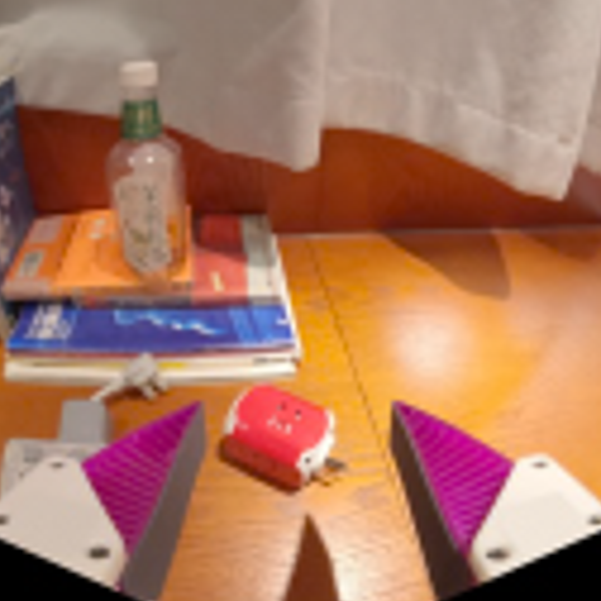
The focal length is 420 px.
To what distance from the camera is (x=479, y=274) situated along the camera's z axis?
20.93 inches

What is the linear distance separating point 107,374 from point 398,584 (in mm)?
306

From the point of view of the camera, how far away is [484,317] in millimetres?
469

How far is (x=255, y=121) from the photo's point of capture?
0.33 meters

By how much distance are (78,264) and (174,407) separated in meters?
0.18

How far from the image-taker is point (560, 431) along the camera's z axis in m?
0.35

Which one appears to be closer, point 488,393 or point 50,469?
point 50,469

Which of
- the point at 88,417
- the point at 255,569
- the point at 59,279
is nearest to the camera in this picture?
the point at 255,569

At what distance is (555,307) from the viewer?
19.36 inches

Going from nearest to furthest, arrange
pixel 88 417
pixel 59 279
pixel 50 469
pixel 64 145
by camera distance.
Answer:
1. pixel 50 469
2. pixel 88 417
3. pixel 59 279
4. pixel 64 145

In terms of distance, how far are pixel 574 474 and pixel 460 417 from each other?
0.470 ft

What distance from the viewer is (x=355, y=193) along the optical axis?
53.6 cm

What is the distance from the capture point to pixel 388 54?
398mm

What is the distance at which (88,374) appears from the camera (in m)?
0.35

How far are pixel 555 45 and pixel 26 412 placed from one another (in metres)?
0.60

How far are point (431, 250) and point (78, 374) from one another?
0.47 metres

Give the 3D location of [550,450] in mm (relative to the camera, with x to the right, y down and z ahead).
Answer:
(244, 156, 335)

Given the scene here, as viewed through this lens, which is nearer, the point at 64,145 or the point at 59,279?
the point at 59,279

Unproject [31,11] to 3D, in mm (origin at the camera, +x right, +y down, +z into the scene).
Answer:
(-306, -312, 305)

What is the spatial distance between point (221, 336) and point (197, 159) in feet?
0.72

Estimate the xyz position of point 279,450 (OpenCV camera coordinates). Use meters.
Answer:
(-0.015, 0.108, 0.285)

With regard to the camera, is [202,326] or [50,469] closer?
[50,469]

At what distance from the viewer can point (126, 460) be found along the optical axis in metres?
0.11
